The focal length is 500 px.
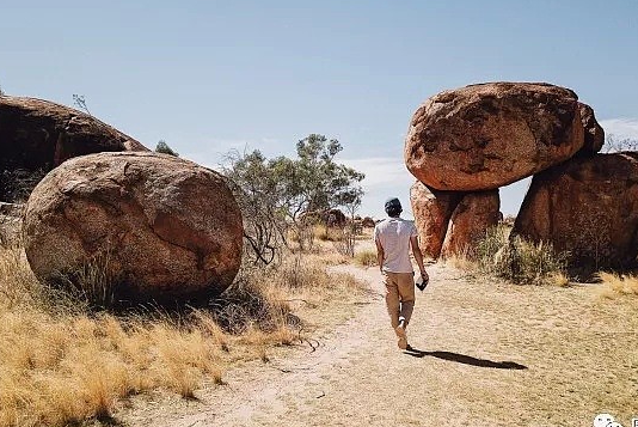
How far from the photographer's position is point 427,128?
41.8 ft

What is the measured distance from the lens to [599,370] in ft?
16.9

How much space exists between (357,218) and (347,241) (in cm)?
1498

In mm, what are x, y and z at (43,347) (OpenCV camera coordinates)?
(-2776, 1349, 5116)

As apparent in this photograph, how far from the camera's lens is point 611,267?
11135 mm

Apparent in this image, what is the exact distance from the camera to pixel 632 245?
11.5 meters

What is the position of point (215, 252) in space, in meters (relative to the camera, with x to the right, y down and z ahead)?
(-1.45, 0.55, 7.06)

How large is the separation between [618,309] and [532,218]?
4.33 meters

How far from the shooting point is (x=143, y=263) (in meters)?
6.69

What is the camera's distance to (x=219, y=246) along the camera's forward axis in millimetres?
7083

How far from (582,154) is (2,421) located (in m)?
12.7

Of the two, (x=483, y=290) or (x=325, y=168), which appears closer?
(x=483, y=290)

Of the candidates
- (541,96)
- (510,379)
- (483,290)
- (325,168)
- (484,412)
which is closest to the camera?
(484,412)

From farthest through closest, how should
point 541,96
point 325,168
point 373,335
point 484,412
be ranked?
point 325,168
point 541,96
point 373,335
point 484,412

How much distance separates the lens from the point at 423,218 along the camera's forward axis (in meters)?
13.8

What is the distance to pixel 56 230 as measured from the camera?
22.1ft

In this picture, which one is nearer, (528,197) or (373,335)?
(373,335)

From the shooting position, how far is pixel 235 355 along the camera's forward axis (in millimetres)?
5602

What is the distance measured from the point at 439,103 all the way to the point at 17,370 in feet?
35.6

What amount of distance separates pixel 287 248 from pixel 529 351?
279 inches

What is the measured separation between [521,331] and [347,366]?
9.33ft

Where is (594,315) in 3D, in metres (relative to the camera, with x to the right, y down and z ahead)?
(4.19, 1.54, 7.50)

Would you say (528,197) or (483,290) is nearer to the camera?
(483,290)
